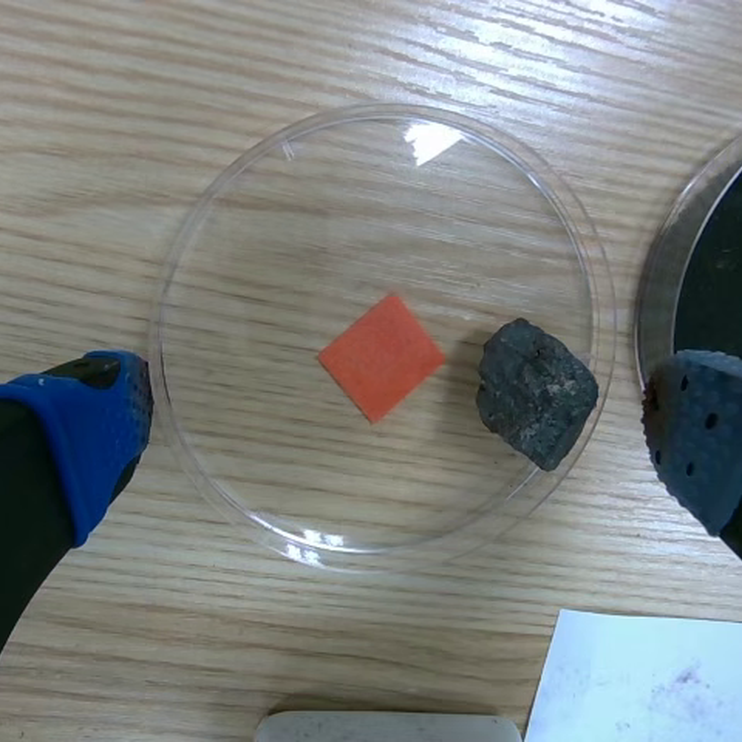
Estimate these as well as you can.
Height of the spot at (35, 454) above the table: 0.043 m
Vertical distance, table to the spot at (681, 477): 0.039 m
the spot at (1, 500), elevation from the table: 0.050 m
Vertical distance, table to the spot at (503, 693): 0.000 m
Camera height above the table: 0.125 m
